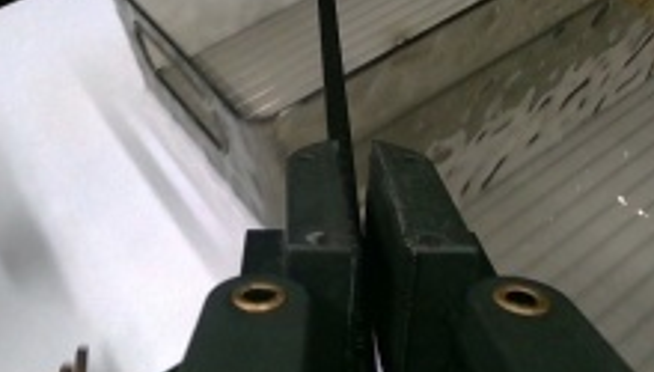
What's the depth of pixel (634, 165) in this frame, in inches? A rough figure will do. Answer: Roughly 11 in.
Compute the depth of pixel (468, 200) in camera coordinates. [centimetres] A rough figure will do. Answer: Its depth is about 29 cm.
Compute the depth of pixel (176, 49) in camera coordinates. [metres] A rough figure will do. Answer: About 0.26 m from the camera.
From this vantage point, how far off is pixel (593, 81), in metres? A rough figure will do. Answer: Close to 0.29 m.
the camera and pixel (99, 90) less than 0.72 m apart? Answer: Yes
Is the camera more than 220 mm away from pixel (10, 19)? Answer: Yes
